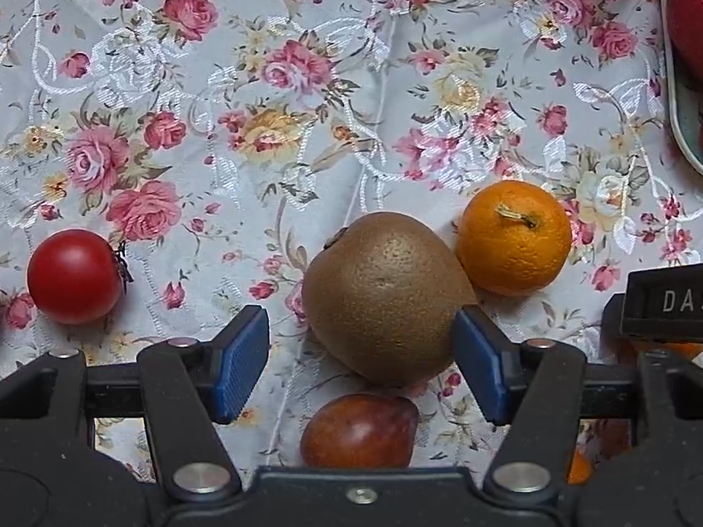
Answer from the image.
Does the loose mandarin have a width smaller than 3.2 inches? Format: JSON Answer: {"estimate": true}
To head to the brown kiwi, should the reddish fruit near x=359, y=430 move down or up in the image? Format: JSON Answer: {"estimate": "up"}
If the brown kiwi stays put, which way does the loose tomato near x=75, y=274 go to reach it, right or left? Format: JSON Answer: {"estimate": "right"}
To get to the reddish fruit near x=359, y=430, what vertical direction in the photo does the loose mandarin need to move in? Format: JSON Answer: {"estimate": "down"}
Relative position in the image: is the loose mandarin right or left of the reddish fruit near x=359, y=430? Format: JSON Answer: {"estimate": "right"}
